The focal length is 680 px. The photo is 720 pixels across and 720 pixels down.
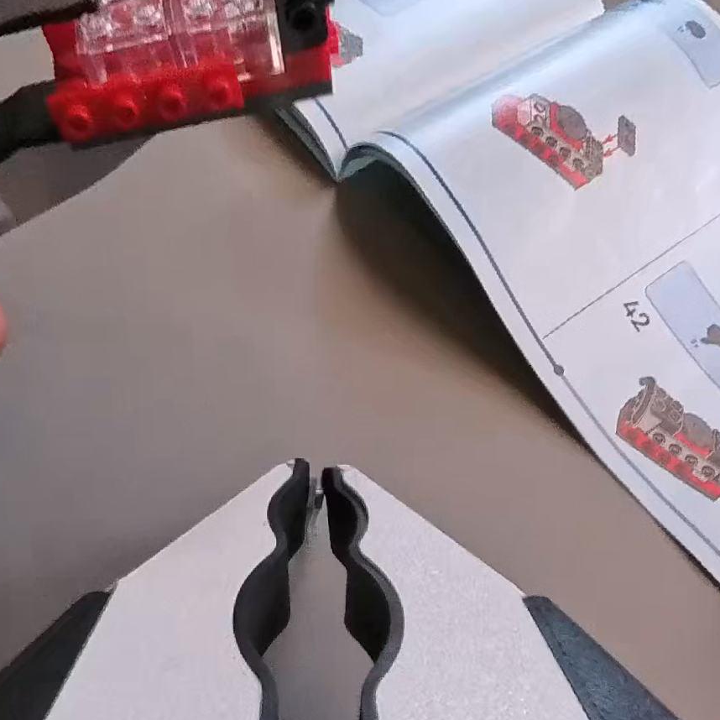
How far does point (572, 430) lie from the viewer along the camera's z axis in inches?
7.82

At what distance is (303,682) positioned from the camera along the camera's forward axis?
5.87 inches

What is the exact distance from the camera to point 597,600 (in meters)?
0.171

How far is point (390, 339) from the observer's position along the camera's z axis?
20.8 cm

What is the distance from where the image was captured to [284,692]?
0.147 metres

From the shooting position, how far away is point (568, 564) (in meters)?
0.175

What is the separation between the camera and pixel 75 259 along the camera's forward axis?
20.9 centimetres

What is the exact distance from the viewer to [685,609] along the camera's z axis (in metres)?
0.172
